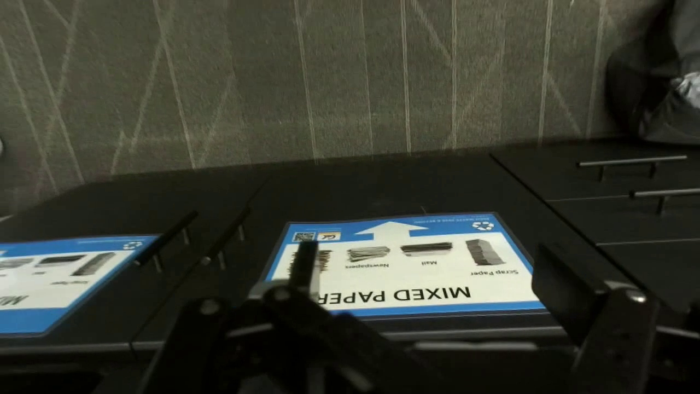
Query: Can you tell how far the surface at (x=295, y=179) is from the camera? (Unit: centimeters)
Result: 81.5 centimetres.
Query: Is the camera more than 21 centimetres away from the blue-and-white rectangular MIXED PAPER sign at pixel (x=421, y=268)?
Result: Yes.
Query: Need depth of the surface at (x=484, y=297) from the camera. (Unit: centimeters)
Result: 37.3 centimetres.
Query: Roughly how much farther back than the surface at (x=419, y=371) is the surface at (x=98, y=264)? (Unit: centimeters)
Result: 42.8 centimetres.
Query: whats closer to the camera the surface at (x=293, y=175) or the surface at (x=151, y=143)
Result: The surface at (x=293, y=175).
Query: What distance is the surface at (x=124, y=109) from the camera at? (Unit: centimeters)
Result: 98.7 centimetres.
